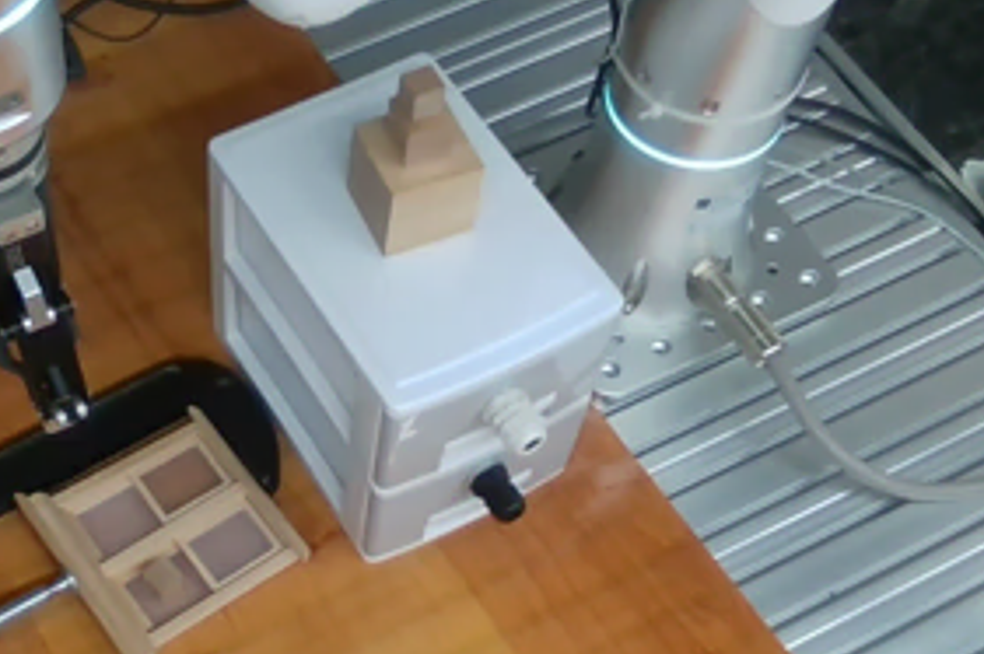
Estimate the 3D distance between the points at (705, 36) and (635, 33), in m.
0.061
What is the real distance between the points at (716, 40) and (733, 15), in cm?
2.2
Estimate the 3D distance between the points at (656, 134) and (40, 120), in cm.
48.8
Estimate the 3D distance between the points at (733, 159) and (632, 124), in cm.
7.2
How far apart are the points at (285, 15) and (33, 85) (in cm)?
13.9
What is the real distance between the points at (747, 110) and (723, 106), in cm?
1.8
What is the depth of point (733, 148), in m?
1.071
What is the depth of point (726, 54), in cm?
99.7
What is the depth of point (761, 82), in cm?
101.9
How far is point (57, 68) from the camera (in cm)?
75.0
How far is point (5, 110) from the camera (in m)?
0.733
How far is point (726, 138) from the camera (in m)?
1.061
